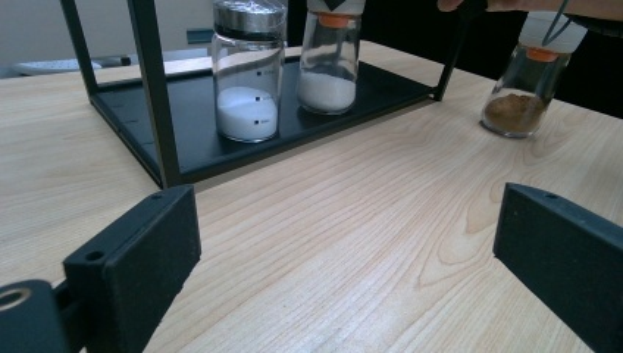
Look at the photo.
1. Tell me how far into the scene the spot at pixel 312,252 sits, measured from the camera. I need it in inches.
9.5 inches.
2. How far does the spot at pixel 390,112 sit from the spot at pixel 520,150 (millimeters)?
185 millimeters.
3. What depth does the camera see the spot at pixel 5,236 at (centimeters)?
22.2 centimeters.
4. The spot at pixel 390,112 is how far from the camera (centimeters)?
49.0 centimeters.
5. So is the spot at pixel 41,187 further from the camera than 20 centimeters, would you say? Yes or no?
Yes.
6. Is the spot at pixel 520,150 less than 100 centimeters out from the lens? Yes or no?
Yes.
